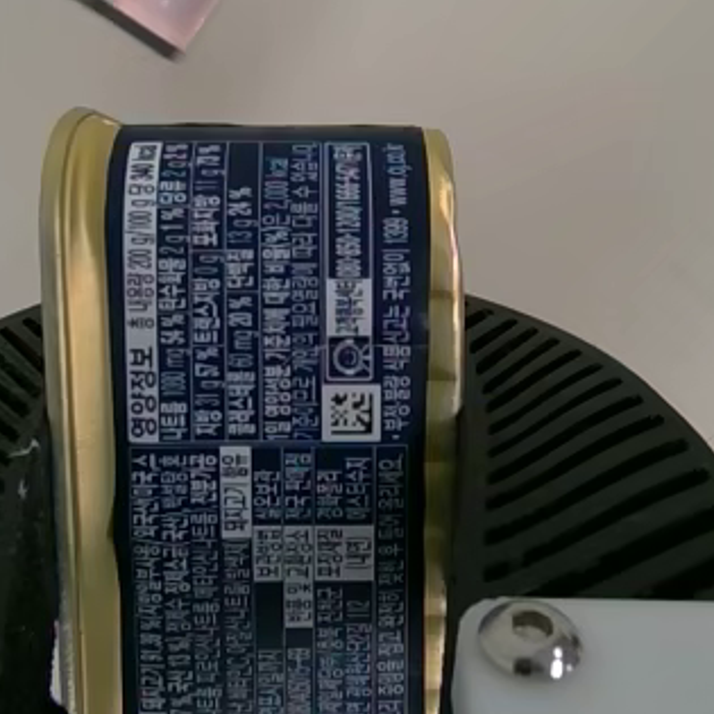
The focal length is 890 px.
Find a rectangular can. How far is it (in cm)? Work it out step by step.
Position in the image: (252, 282)
Endpoints: (56, 467), (452, 451)
Apparent span = √((452 − 56)² + (467 − 451)²) = 396 px
Physical span ≈ 4.6 cm
Depth = focal length × physical span / apparent span = 890 × 4.6 / 396 = 10.3 cm
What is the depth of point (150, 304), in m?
0.103
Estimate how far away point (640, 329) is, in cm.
30.1
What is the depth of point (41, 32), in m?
0.314
